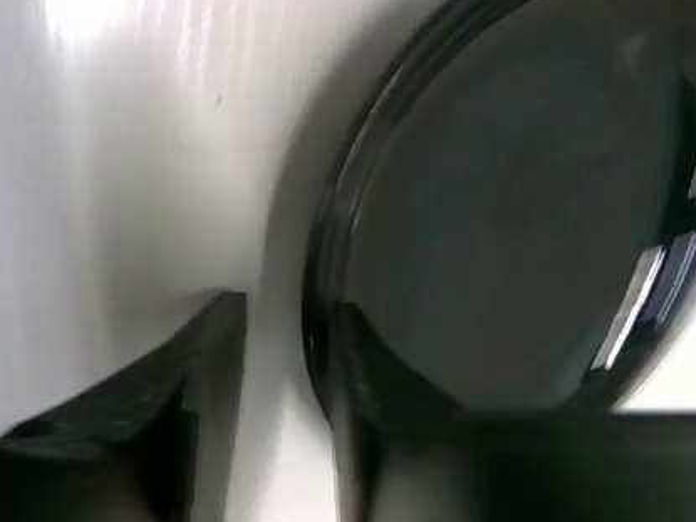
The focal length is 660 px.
What's the extra depth of the surface at column 641, row 393 beyond the dark plate at column 527, row 183 (millimetres)? No need to be exact.
The surface at column 641, row 393 is farther by 79 mm.
Of the surface at column 693, row 380 and the surface at column 530, row 81, which lies nearer to the camera?
The surface at column 530, row 81 is closer to the camera.
Compute the depth of the surface at column 309, row 261 in camera coordinates. [millimetres] No need to be exact.
The surface at column 309, row 261 sits about 151 mm away.
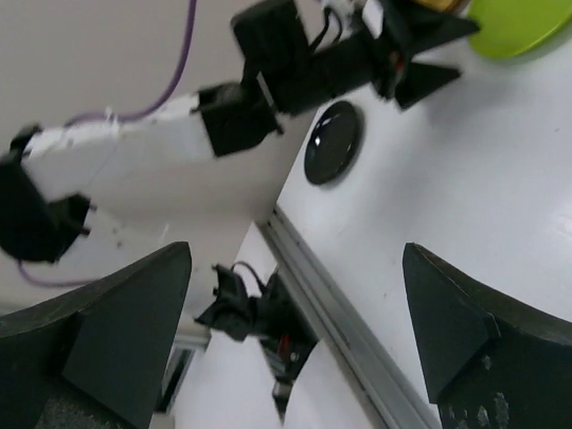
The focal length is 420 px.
What's the extra depth of the dark round plate at column 334, row 142 beyond the surface at column 477, row 28 (millimetres)? No need to be exact.
The dark round plate at column 334, row 142 is farther by 300 mm.
Of the surface at column 470, row 393 and the surface at column 122, row 219, which lies nearer to the camera?
The surface at column 470, row 393 is closer to the camera.
Compute the depth of the surface at column 47, row 88 in camera coordinates. [millimetres] No need to be exact.
The surface at column 47, row 88 sits about 709 mm away.
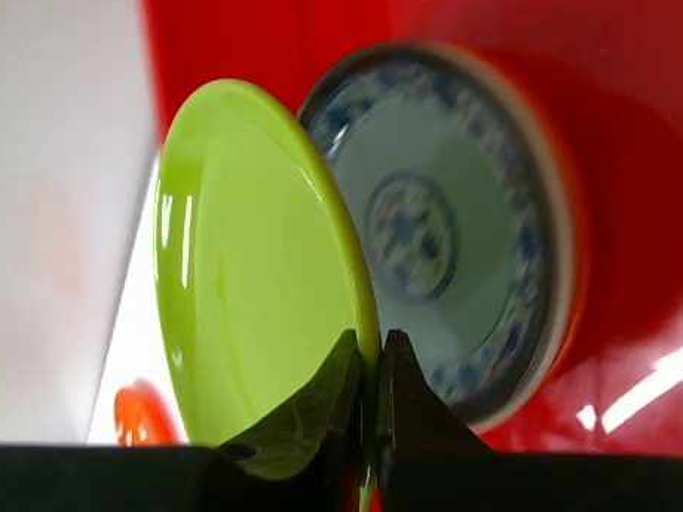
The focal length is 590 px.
Of the surface at column 602, row 284 and the pale blue-patterned plate at column 423, row 238, which lies nearer to the camera?
The surface at column 602, row 284 is closer to the camera.
Compute the depth of the surface at column 109, row 296 in camera coordinates. [millimetres] No need to be exact.
The surface at column 109, row 296 sits about 639 mm away.
